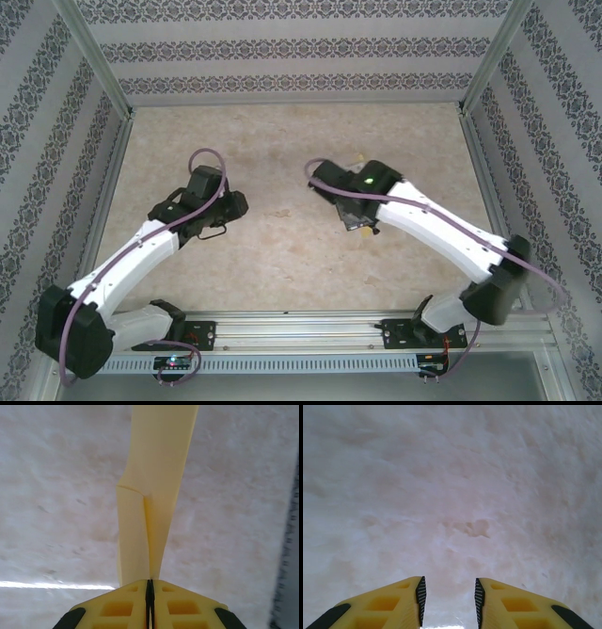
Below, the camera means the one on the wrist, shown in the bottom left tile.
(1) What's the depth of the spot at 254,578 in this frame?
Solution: 15.7 inches.
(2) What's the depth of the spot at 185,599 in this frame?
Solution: 2.8 inches.
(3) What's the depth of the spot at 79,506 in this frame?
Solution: 10.7 inches.
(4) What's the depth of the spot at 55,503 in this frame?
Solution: 10.3 inches.
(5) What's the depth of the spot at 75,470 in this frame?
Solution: 10.5 inches.
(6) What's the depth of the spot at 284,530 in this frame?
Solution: 16.5 inches.
